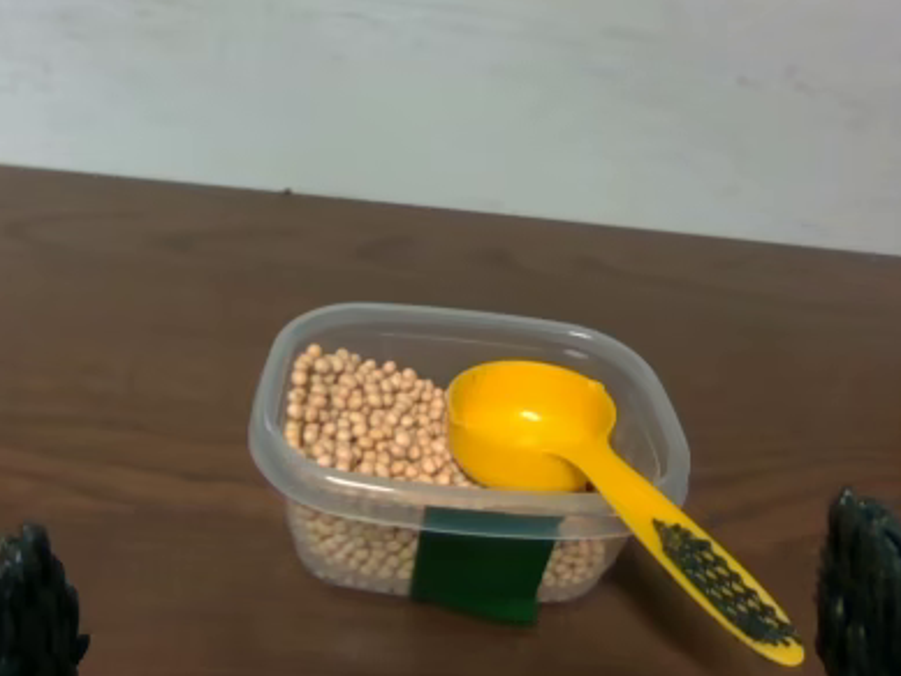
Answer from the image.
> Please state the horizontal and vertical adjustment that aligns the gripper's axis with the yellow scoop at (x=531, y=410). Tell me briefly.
Shift 4.1 cm to the right and 8.2 cm down.
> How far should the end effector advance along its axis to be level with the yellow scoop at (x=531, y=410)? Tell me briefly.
Roughly 18.3 cm ahead of the tips.
